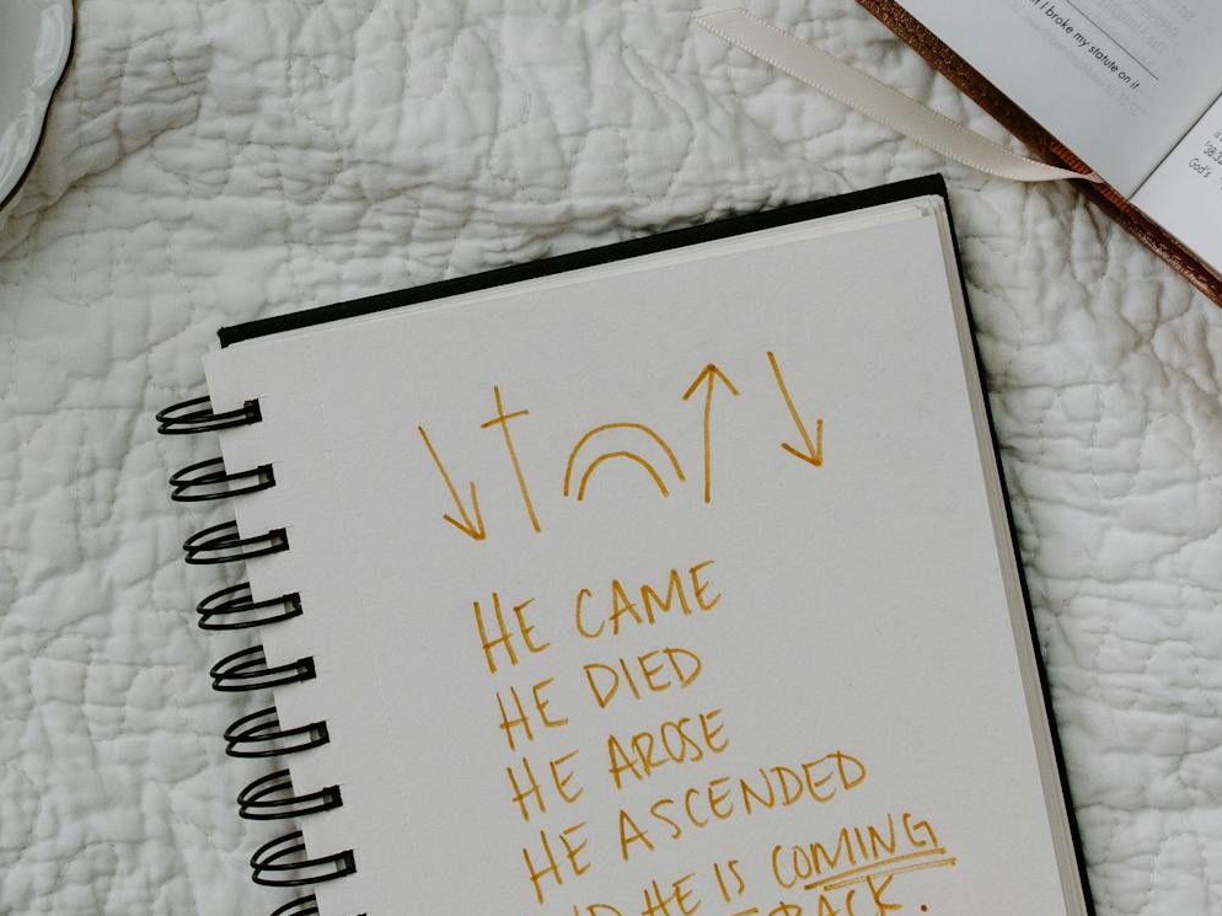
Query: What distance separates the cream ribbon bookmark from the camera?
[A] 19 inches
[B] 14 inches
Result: [A] 19 inches
